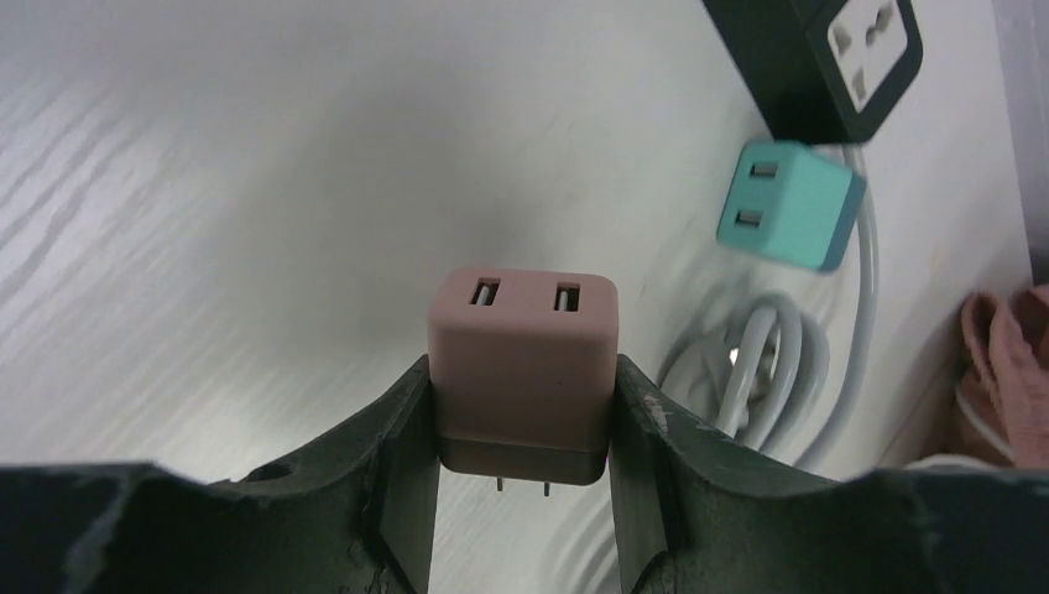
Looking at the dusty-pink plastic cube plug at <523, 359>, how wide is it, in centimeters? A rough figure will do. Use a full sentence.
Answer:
The real width of the dusty-pink plastic cube plug at <523, 359> is roughly 4cm.
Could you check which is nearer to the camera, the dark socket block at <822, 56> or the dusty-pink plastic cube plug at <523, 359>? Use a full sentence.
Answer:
In this photo, of the dark socket block at <822, 56> and the dusty-pink plastic cube plug at <523, 359>, the one closer to the camera is the dusty-pink plastic cube plug.
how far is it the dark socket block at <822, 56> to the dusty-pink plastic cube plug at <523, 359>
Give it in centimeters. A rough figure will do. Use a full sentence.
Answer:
The 3D distance between the dark socket block at <822, 56> and the dusty-pink plastic cube plug at <523, 359> comes to 14cm.
